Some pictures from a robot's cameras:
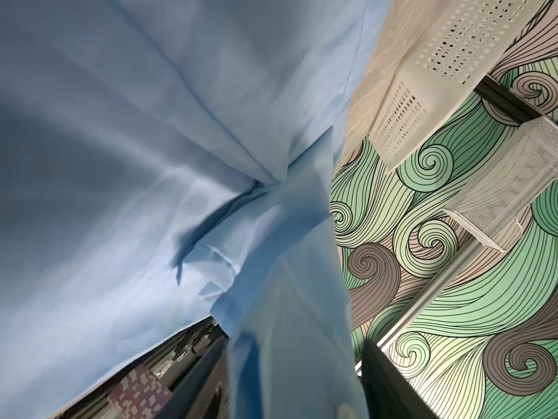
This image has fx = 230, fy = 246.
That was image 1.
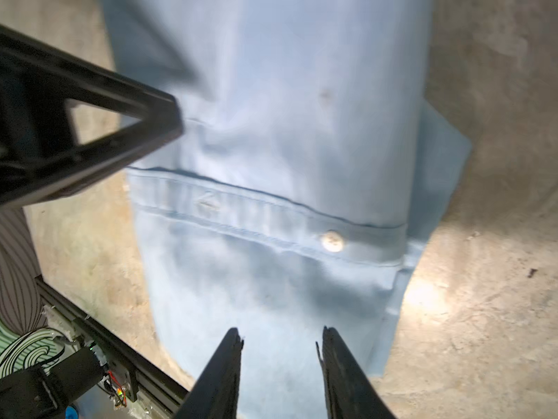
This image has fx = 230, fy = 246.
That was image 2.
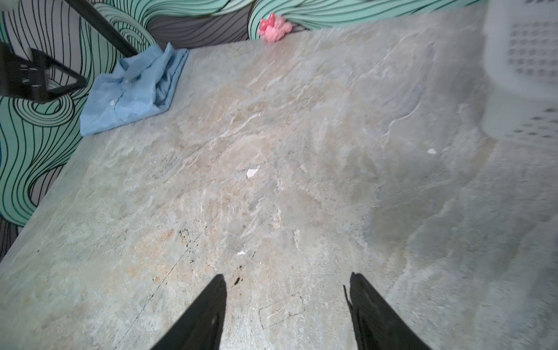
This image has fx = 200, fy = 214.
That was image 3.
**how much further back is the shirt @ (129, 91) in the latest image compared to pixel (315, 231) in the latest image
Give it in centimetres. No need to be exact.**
23 centimetres

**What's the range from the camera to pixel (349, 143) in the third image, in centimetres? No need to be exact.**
28 centimetres

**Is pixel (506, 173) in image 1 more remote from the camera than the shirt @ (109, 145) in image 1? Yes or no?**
Yes

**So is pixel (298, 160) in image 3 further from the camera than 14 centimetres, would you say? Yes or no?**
Yes

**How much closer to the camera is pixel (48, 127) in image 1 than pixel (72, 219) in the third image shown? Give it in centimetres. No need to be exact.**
36 centimetres

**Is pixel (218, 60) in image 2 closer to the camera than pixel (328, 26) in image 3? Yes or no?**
Yes

